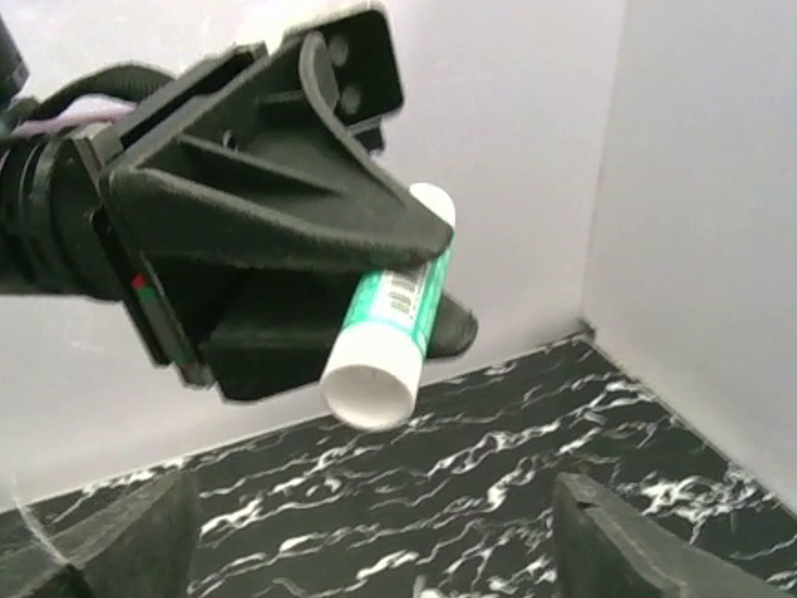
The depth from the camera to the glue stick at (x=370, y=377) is 6.2 inches.
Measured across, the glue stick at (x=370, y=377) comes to 0.7 inches.
